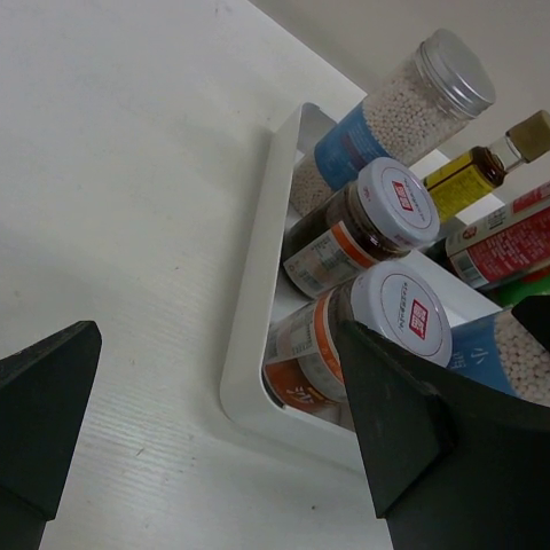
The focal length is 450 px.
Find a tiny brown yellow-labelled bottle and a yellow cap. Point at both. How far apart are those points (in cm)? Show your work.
Tiny brown yellow-labelled bottle: at (477, 172), depth ≈ 34.0 cm
Yellow cap: at (539, 134), depth ≈ 31.0 cm
Gap in the image plane ≈ 3.3 cm
Depth gap = 34.0 - 31.0 = 3.0 cm
Total distance = √(gap in the image plane² + depth gap²) = √(3.3² + 3.0²) = 4.5 cm
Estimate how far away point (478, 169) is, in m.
0.339
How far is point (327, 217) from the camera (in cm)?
28.6
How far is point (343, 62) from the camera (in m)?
0.562
